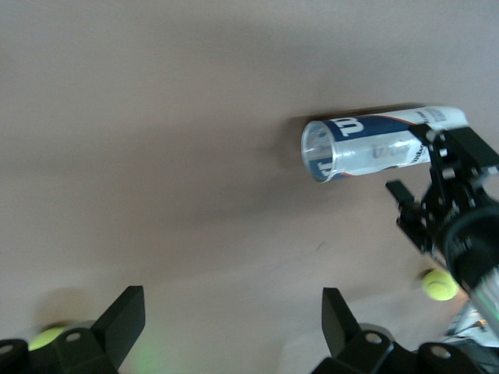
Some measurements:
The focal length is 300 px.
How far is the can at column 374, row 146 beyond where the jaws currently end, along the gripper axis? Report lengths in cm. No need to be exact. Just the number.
20
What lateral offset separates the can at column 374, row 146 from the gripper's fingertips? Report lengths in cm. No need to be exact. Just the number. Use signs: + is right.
15
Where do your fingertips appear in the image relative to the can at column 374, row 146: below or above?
below
